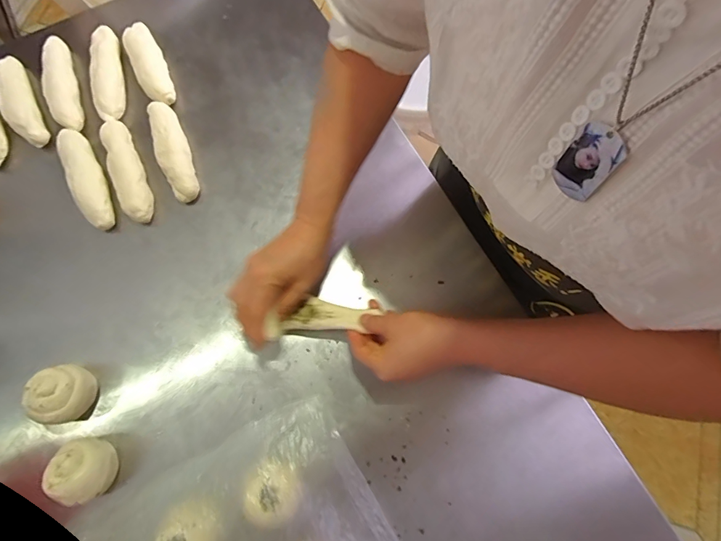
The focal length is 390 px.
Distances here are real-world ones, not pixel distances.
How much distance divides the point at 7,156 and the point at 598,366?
2.467 ft

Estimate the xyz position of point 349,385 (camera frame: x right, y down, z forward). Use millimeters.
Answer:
(-13, 135, 459)

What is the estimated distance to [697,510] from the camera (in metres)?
1.06

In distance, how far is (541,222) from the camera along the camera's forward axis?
261mm

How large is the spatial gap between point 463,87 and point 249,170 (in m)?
0.35

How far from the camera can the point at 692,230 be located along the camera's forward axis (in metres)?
0.19

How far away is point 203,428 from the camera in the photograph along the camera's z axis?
0.45 metres

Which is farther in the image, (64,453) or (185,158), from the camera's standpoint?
(185,158)

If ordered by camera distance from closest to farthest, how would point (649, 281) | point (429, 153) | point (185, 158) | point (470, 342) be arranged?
1. point (649, 281)
2. point (470, 342)
3. point (185, 158)
4. point (429, 153)

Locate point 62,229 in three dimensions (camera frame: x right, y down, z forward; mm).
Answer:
(-508, -70, 667)

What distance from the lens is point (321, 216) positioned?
1.347 ft

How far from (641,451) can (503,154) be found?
4.418ft

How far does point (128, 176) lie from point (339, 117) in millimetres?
314

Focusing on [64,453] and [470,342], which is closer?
[470,342]

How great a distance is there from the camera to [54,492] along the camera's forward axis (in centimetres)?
38.0

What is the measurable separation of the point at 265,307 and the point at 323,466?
174mm

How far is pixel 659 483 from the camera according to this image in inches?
43.53

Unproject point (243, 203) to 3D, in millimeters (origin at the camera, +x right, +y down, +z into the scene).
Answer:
(-157, -90, 524)

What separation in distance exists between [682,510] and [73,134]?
159.4 cm

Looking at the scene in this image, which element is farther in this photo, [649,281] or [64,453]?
[64,453]

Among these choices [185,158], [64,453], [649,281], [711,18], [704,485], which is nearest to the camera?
[711,18]

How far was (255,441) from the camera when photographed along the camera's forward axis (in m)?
0.41

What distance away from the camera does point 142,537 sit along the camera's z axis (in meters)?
0.38
